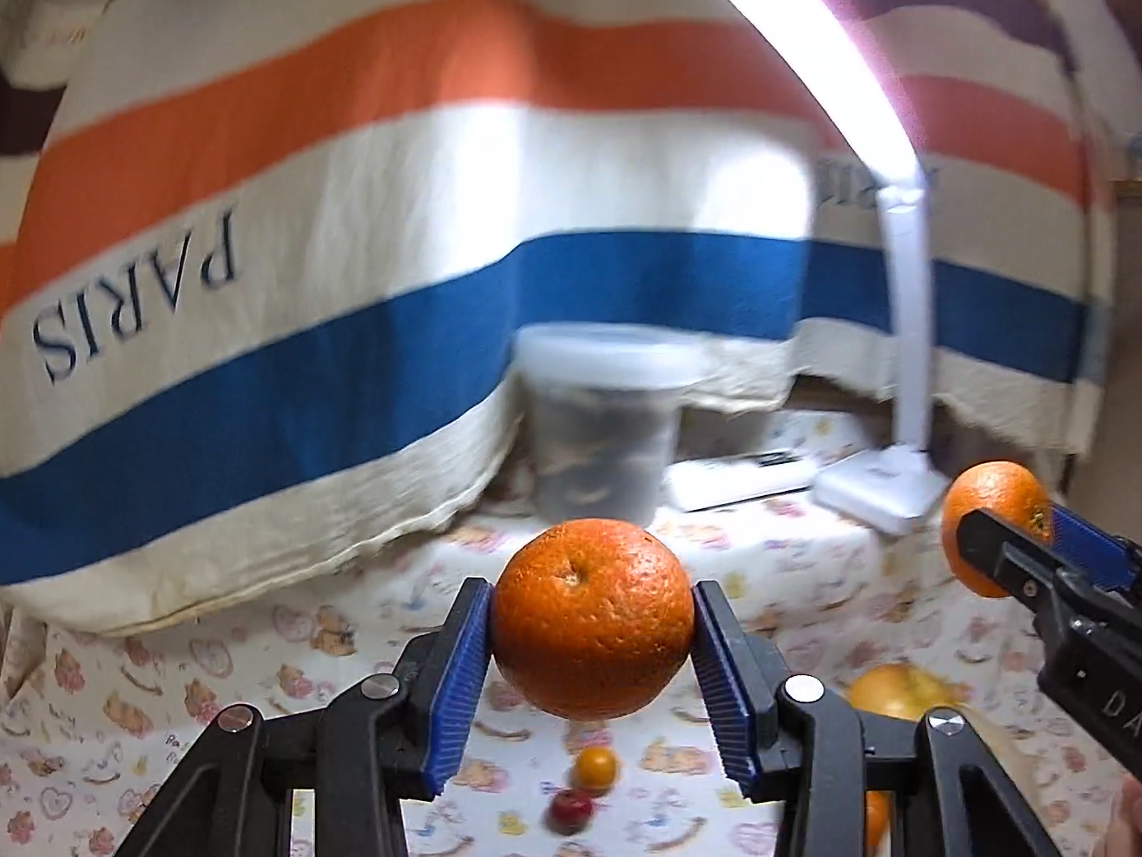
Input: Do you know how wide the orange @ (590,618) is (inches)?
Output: The orange @ (590,618): about 1.8 inches.
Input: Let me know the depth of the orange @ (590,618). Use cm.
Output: The camera is 10.0 centimeters from the orange @ (590,618).
